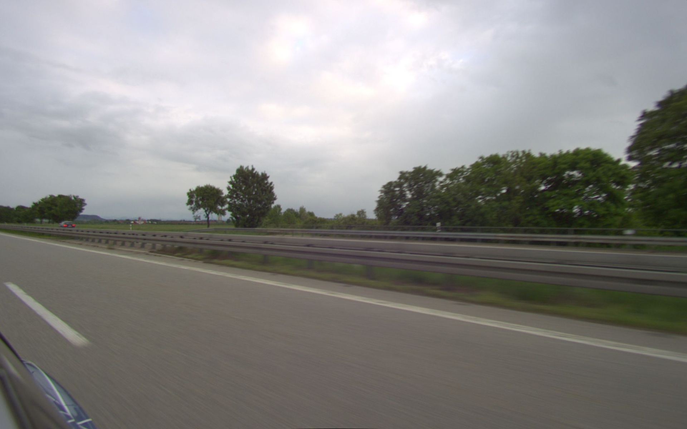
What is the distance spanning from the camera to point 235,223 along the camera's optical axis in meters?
49.0

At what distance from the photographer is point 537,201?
119 ft

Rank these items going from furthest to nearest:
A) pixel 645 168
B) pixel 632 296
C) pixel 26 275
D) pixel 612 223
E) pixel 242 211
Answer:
1. pixel 242 211
2. pixel 612 223
3. pixel 645 168
4. pixel 26 275
5. pixel 632 296

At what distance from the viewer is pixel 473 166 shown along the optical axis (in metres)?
37.8

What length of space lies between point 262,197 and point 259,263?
38.5 m

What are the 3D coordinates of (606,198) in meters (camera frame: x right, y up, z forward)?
(24.59, 1.29, 32.76)

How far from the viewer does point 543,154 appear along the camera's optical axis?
1567 inches

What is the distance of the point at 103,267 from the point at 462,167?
109 ft

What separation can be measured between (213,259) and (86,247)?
12.1m

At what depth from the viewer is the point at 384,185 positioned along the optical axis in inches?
1381

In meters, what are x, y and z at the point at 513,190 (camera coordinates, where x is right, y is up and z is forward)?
(16.77, 2.11, 34.09)

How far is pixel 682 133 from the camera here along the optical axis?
19356mm

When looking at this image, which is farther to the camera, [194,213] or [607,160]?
[194,213]

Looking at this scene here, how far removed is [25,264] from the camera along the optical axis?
39.7 ft

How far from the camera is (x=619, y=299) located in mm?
5599

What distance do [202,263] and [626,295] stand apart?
11.1 m

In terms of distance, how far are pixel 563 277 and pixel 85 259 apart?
50.5ft

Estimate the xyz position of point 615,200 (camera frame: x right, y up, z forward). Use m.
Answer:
(26.62, 1.23, 34.21)

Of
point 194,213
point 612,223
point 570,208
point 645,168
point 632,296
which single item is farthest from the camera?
point 194,213

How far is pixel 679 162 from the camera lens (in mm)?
19967

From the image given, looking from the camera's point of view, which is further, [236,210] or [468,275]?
[236,210]

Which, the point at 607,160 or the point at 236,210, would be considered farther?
the point at 236,210

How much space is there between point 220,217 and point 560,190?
48.4 meters
